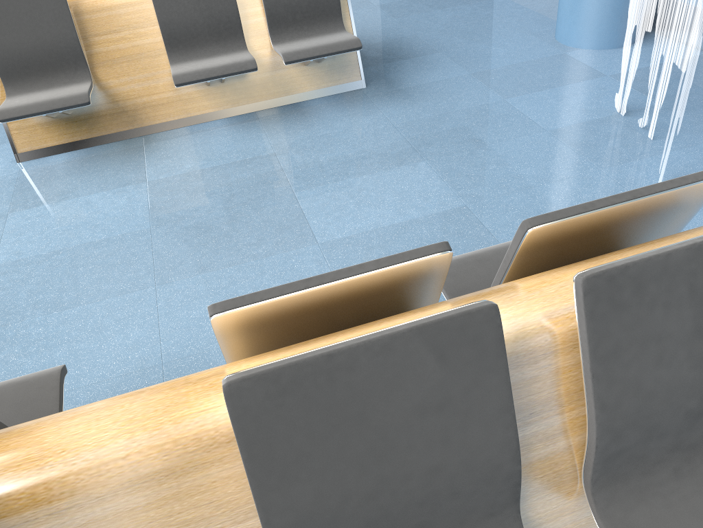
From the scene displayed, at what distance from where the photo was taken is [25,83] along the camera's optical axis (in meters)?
3.62

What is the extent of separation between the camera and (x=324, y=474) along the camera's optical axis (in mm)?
1052

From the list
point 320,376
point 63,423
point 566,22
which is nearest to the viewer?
point 320,376

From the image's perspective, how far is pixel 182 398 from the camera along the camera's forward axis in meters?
1.10

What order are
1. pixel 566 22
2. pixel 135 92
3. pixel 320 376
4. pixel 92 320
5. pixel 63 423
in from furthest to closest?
pixel 566 22 > pixel 135 92 > pixel 92 320 > pixel 63 423 > pixel 320 376

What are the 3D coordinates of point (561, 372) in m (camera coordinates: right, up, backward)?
(0.42, -0.21, -1.21)

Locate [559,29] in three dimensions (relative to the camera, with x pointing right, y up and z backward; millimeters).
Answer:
(1523, 1709, -4450)

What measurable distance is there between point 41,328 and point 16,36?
1998 millimetres

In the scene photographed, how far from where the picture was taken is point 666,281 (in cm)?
113

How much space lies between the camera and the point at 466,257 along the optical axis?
1945 millimetres

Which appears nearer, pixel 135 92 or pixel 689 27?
pixel 689 27

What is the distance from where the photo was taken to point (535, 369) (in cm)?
119

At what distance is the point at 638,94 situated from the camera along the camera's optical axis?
3.68 metres

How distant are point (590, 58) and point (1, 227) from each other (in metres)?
3.82

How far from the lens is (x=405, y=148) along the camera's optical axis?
3.43 meters

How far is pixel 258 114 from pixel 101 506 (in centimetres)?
327

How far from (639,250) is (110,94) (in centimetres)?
342

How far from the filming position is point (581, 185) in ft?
9.69

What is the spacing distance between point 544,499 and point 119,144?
3.39m

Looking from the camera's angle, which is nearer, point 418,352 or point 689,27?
point 418,352

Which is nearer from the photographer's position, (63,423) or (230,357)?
(63,423)

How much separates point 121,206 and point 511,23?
344 centimetres

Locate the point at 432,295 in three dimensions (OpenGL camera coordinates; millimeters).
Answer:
(180, -69, -1350)
